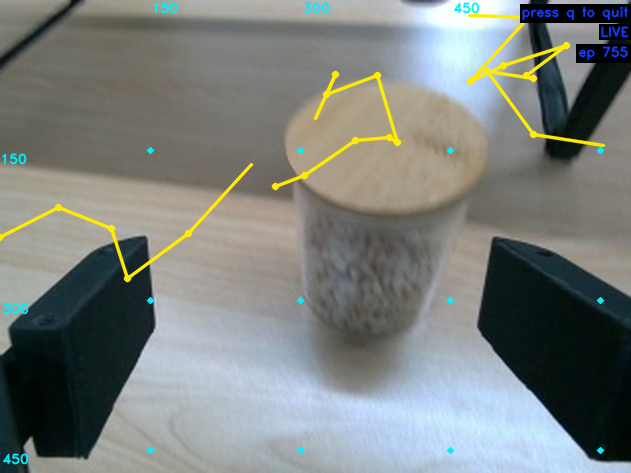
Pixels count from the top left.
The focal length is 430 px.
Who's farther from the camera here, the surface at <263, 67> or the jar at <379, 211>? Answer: The surface at <263, 67>.
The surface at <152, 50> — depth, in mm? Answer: 379 millimeters.
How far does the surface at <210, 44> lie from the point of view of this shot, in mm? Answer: 382 millimeters.
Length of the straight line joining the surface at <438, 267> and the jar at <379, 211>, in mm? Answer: 57 millimeters.
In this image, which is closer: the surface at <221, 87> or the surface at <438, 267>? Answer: The surface at <438, 267>.
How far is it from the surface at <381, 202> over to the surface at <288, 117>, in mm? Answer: 190 millimeters.
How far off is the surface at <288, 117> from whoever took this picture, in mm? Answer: 303 millimeters.
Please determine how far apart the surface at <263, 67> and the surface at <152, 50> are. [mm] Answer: 114 millimeters.
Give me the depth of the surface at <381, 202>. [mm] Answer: 133 millimeters.
